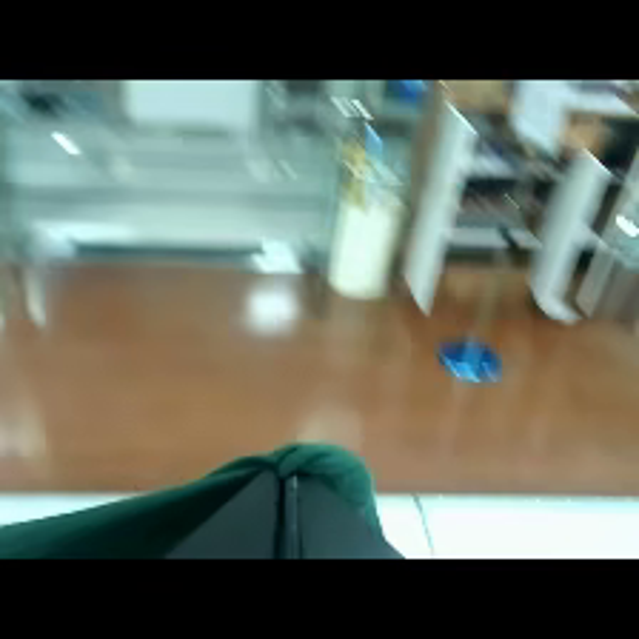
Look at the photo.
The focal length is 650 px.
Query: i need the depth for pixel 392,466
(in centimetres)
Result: about 102.3 cm
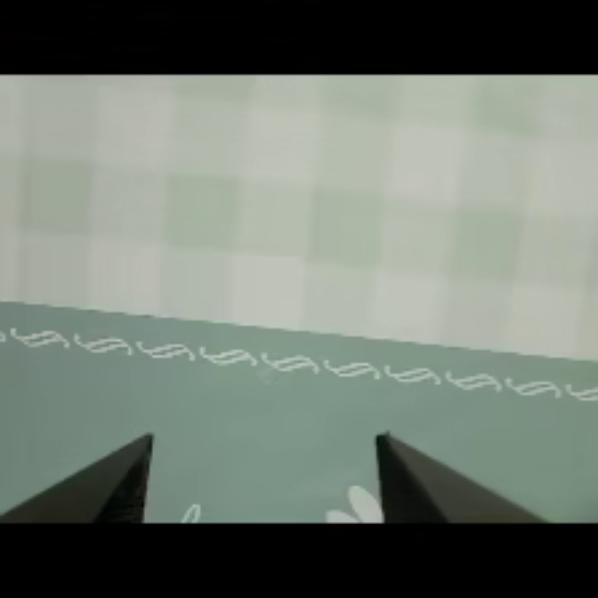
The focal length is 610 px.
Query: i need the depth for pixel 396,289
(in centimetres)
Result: about 35.7 cm
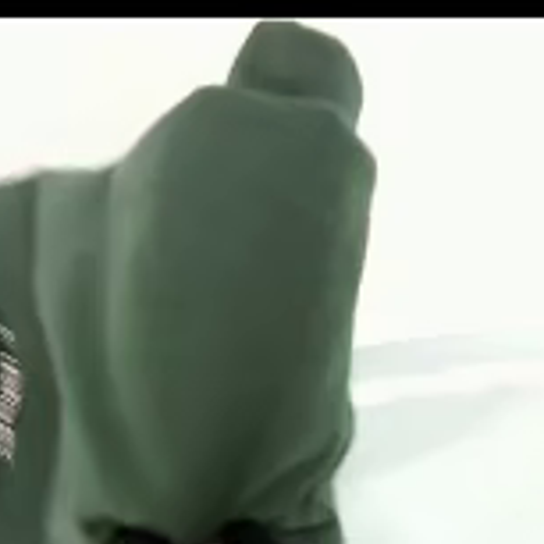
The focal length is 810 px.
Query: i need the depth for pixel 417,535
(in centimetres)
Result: about 32.0 cm
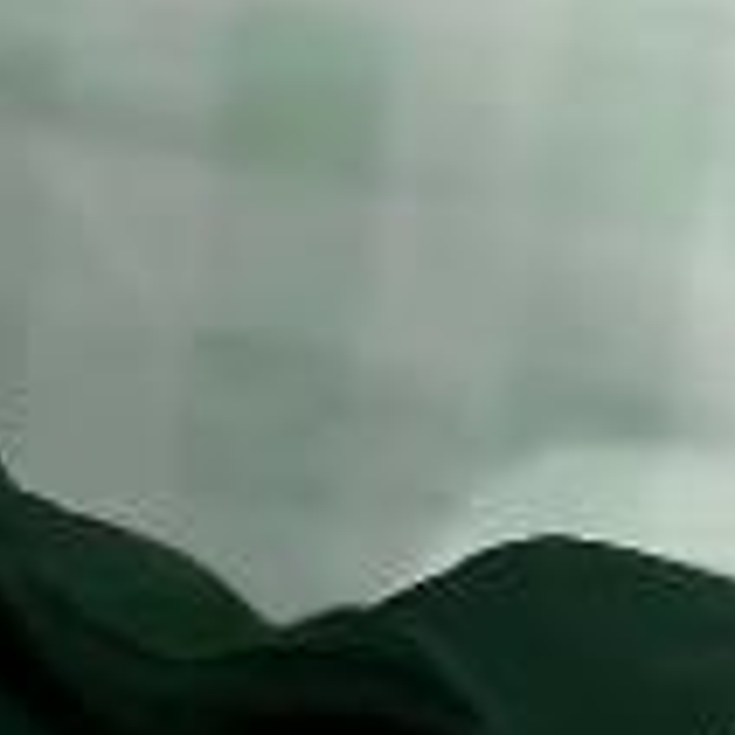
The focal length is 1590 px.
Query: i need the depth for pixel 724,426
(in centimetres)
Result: about 40.6 cm
